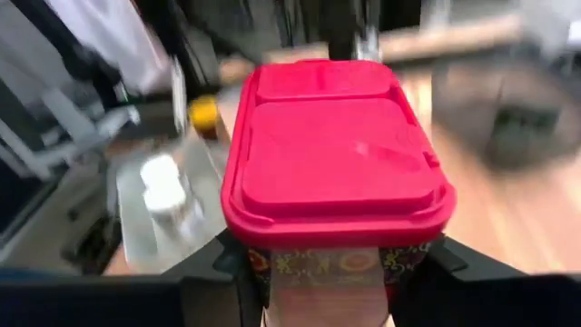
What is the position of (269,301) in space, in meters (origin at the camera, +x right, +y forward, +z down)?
(-0.005, 0.080, 0.038)

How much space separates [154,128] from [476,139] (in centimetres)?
67.3

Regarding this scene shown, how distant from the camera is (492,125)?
39.6cm

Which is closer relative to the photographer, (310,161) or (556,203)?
(310,161)

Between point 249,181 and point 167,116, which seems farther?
point 167,116

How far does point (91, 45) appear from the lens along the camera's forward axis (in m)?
0.678

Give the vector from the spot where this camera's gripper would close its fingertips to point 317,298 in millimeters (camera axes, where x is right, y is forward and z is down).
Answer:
(-3, -32, 17)

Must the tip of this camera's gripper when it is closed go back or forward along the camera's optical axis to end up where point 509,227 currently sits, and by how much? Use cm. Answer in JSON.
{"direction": "forward", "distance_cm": 24.1}

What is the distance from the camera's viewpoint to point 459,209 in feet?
1.257

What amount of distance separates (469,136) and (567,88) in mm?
131

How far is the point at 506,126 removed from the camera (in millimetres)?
376

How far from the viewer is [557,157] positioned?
1.219 ft

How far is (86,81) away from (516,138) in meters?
0.878

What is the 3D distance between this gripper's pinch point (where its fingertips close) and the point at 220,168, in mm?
397

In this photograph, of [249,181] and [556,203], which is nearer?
[249,181]

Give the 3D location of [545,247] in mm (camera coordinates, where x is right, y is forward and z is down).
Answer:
(285, 325, 94)

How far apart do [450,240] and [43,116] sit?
1.973 meters

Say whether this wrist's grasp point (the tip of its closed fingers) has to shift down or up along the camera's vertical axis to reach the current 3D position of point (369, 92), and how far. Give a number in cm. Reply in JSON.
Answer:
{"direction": "up", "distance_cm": 3.8}

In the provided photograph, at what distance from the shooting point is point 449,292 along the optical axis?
58 millimetres

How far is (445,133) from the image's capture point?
0.492 m

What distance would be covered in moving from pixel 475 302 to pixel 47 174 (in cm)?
197.6

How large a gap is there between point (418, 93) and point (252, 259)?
61.9 centimetres

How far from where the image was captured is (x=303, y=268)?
0.222 feet

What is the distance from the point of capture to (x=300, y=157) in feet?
0.213

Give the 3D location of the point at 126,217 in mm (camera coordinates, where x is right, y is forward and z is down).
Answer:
(-214, 386, 72)

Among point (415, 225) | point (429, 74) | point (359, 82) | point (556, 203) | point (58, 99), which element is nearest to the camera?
point (415, 225)

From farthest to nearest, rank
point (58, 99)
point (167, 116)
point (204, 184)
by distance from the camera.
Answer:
point (58, 99)
point (167, 116)
point (204, 184)
